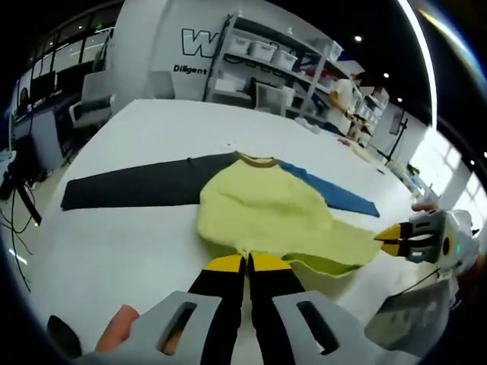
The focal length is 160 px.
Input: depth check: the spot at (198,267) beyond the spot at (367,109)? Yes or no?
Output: No
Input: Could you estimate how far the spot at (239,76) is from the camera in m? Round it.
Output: 2.2
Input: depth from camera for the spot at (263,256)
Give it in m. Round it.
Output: 0.1
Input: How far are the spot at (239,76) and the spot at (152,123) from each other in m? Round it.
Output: 2.3
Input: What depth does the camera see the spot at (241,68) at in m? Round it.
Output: 2.1
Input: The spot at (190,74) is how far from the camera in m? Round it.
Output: 1.9
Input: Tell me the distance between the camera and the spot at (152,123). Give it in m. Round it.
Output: 0.5
